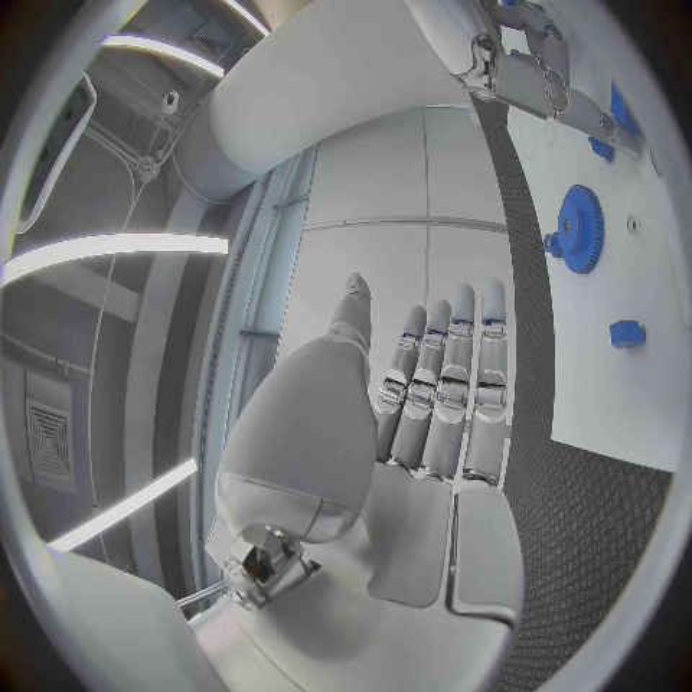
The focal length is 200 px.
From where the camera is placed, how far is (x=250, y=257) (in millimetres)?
1692

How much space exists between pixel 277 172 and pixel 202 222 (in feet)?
3.087

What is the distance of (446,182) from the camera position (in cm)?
85.8

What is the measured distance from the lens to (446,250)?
0.830 meters

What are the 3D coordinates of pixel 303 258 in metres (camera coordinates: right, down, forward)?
(-0.281, -0.440, 1.134)

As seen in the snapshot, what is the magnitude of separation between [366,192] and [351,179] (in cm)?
16.6

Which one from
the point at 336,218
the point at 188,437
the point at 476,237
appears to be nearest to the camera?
the point at 476,237

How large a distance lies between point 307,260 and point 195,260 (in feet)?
4.724

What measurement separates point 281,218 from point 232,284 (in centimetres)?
74.8

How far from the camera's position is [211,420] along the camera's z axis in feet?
5.029

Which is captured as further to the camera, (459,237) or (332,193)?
(332,193)

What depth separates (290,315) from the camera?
1.117m

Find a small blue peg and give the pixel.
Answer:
[627, 333]

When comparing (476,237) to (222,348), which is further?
(222,348)

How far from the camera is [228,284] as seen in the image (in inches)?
61.03

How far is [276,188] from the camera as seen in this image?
5.675ft

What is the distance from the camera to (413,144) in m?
0.956

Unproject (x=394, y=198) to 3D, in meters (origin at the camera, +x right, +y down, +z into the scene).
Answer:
(0.253, -0.675, 0.959)
